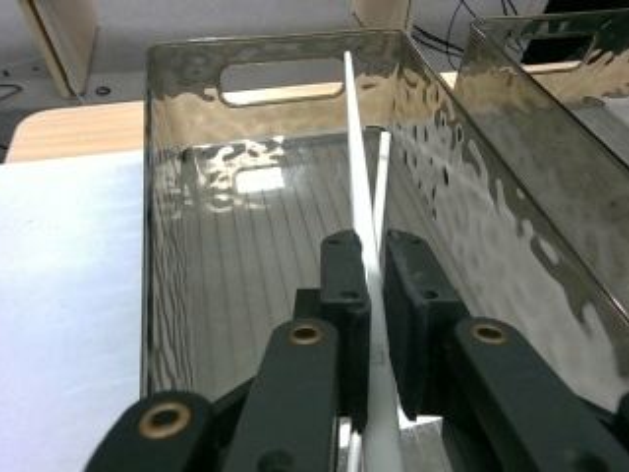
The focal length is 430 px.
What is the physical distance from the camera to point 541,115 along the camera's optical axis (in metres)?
0.229

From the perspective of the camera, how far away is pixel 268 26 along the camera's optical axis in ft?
6.313

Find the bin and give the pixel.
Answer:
(185, 197)

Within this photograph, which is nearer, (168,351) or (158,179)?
(168,351)

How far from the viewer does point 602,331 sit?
14.5 centimetres

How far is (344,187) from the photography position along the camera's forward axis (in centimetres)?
27.8

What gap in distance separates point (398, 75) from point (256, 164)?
0.112 metres

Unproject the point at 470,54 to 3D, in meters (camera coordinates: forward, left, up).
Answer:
(0.284, -0.107, 0.124)

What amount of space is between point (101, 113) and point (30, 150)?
0.063m

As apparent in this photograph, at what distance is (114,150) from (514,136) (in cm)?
28.4

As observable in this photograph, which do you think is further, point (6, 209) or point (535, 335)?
point (6, 209)

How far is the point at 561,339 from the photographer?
16.6cm

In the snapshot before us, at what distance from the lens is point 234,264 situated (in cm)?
23.7

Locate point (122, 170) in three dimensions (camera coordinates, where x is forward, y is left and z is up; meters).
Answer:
(0.288, 0.126, 0.044)

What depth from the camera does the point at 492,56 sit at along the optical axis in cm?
26.1

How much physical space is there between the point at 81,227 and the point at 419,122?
0.691 feet

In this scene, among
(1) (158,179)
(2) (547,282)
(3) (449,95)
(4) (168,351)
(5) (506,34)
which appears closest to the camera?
(4) (168,351)

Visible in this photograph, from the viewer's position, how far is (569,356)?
163 mm
